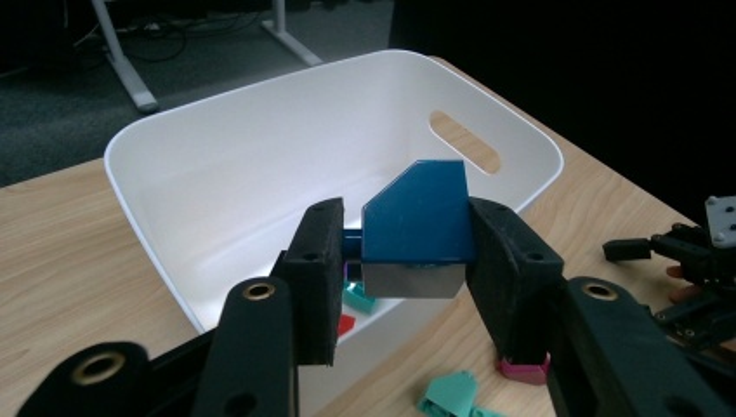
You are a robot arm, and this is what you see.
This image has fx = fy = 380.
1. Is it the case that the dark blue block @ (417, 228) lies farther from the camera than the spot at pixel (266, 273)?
nope
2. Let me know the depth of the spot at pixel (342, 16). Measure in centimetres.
Depth: 220.8cm.
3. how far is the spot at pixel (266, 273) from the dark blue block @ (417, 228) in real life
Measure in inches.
The distance is about 9.9in.
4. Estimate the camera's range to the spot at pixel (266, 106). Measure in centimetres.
Close to 27.8cm.
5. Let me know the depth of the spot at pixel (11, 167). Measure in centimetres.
Estimated at 115.7cm.
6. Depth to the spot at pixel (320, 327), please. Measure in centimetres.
Roughly 7.7cm.
